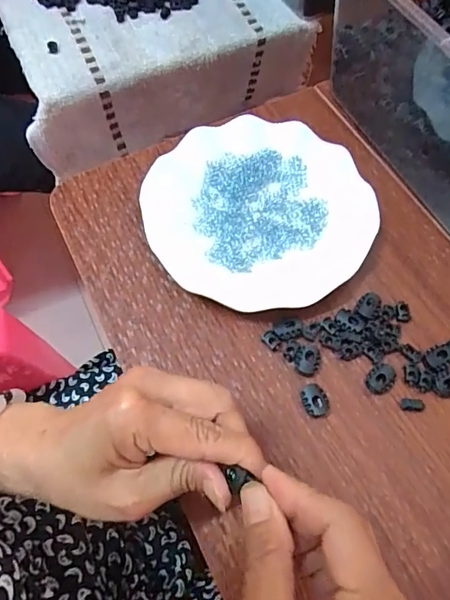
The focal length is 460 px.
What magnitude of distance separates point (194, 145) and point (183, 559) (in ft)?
1.185

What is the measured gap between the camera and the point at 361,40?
1.266 feet

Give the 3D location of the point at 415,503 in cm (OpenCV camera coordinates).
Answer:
(12.5, 13.2, 31.2)

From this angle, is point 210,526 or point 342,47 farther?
point 342,47

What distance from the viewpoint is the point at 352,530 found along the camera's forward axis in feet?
0.661

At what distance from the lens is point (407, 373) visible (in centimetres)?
33.7

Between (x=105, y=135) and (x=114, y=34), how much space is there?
114mm

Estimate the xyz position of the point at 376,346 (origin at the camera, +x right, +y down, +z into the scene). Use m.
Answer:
(0.113, 0.034, 0.345)

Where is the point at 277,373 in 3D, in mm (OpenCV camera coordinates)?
(39, 52, 343)

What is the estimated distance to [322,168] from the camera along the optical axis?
0.398m

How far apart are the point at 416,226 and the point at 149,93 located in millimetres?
333

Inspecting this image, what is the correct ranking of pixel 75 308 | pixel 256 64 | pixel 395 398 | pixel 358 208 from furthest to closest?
1. pixel 75 308
2. pixel 256 64
3. pixel 358 208
4. pixel 395 398

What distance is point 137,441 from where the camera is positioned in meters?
0.229

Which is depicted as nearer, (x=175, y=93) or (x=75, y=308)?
(x=175, y=93)

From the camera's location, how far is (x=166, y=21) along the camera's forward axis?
20.92 inches

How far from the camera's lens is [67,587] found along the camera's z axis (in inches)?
13.52

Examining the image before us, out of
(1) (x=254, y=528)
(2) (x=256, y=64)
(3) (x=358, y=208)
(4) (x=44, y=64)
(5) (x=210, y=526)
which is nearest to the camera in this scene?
(1) (x=254, y=528)

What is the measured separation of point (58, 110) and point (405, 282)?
40.0cm

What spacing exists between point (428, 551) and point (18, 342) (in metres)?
0.350

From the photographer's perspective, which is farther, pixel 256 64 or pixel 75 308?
pixel 75 308

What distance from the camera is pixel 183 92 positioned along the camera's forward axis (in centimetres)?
54.5

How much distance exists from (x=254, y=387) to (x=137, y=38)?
1.382 ft

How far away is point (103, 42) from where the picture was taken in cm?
50.8
